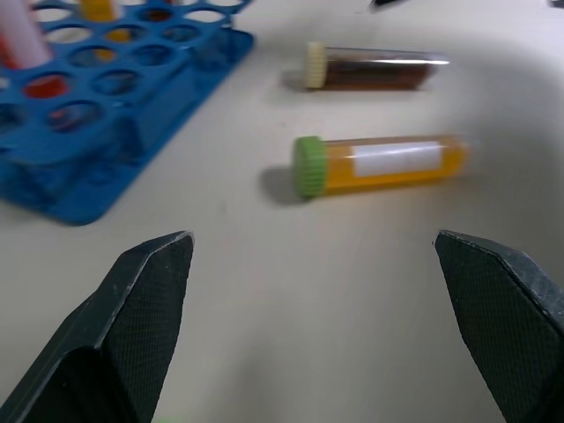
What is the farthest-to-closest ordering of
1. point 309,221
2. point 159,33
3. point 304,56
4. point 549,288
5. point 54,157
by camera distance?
1. point 304,56
2. point 159,33
3. point 309,221
4. point 54,157
5. point 549,288

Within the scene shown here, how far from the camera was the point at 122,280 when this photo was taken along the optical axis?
6.6cm

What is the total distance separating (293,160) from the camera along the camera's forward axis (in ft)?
0.67

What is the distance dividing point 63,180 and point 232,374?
13.6 cm

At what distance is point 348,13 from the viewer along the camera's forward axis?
39.0 cm

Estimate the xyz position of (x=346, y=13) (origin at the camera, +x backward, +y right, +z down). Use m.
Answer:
(-0.390, 0.073, -0.223)

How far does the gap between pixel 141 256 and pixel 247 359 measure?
8.4cm

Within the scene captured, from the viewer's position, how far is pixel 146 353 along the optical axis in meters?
0.07

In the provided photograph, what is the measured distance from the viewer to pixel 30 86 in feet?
0.64

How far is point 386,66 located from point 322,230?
159 millimetres

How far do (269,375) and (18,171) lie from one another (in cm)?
15.5

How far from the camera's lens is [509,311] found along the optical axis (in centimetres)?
6.7

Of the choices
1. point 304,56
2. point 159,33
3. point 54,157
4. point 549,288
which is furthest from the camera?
point 304,56

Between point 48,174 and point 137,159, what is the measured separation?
4.9 cm

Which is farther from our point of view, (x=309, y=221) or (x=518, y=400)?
(x=309, y=221)

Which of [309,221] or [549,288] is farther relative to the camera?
[309,221]

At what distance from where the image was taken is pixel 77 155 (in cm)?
16.5

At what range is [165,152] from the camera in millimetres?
229

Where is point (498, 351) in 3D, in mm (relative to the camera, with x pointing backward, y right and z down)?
(-71, 45, 29)

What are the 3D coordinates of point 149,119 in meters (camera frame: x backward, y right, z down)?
(-0.208, -0.079, -0.055)

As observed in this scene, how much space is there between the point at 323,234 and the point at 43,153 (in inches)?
5.60

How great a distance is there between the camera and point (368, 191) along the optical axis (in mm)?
213

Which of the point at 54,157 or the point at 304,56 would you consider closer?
the point at 54,157
